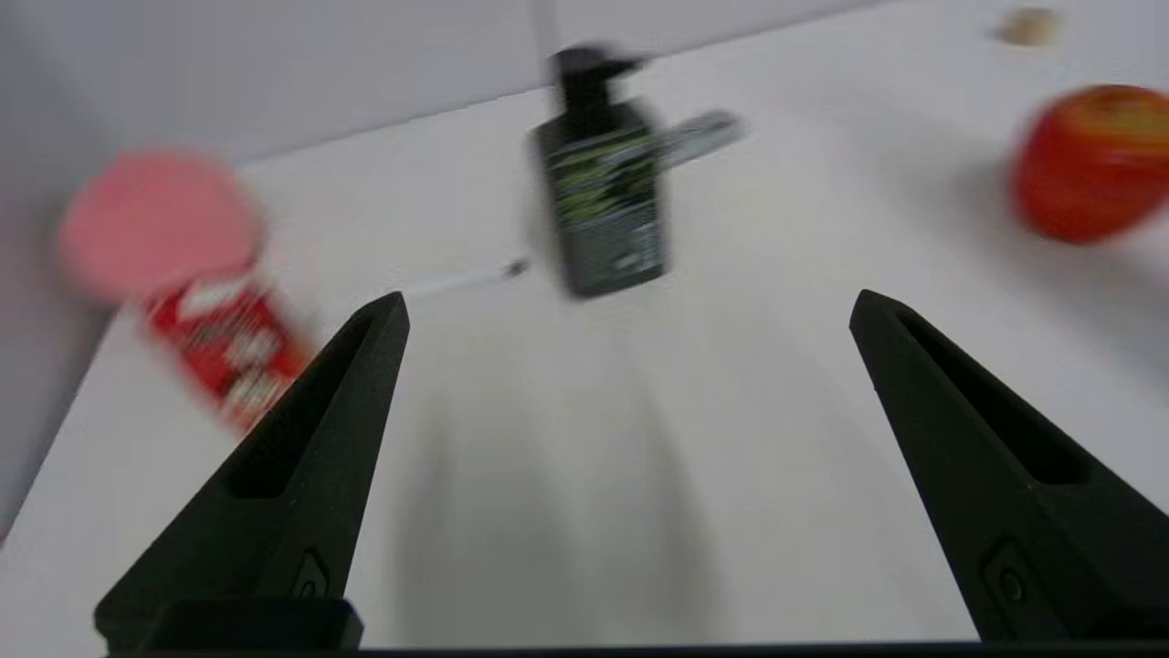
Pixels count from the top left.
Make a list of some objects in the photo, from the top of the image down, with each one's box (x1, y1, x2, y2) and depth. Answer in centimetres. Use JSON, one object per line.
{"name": "black pump bottle", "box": [534, 46, 666, 297], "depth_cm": 29.4}
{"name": "gray metal object", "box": [658, 110, 745, 169], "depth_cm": 45.2}
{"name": "pink round object", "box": [58, 150, 261, 302], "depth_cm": 38.2}
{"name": "red snack packet", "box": [146, 278, 310, 434], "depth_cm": 27.2}

